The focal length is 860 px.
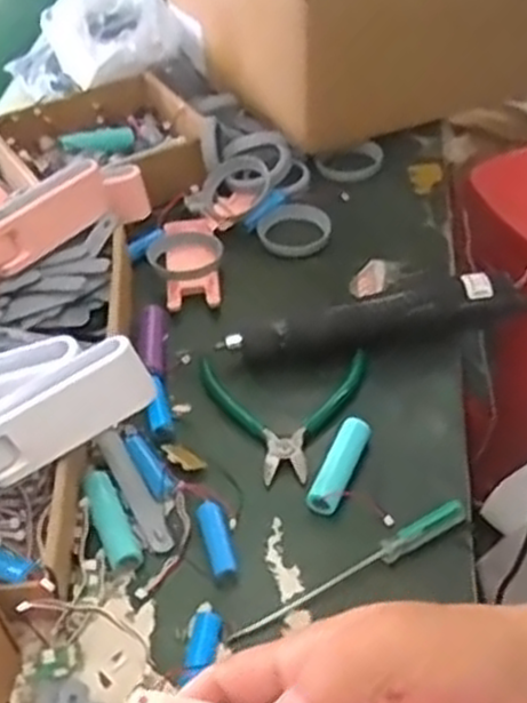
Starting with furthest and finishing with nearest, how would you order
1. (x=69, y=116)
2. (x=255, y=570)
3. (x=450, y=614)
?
(x=69, y=116)
(x=255, y=570)
(x=450, y=614)

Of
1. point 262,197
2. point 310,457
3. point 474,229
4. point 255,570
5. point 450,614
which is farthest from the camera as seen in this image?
point 474,229

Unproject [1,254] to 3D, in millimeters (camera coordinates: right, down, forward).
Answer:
(-180, -66, 602)

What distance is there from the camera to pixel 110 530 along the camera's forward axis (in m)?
0.497

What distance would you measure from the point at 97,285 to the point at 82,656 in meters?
0.272

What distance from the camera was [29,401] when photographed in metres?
0.469

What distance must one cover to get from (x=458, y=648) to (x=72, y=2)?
2.505 feet

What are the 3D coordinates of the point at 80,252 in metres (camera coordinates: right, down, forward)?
(-0.133, -0.071, 0.635)

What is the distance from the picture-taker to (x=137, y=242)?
70.8cm

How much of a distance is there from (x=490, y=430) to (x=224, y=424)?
36.67 inches

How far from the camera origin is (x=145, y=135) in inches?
31.80

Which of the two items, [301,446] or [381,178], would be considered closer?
[301,446]

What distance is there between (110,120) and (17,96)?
14.3 centimetres

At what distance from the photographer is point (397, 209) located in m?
0.744

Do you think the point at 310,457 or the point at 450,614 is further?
the point at 310,457

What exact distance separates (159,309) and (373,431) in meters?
0.189

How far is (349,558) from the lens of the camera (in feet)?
1.597

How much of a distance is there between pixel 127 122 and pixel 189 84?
0.432ft

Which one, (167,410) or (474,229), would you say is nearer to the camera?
(167,410)

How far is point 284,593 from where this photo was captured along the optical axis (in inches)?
18.64

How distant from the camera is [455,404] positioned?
1.795ft

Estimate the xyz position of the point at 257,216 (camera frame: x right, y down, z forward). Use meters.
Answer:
(-0.004, -0.110, 0.718)

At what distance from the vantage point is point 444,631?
12.69 inches
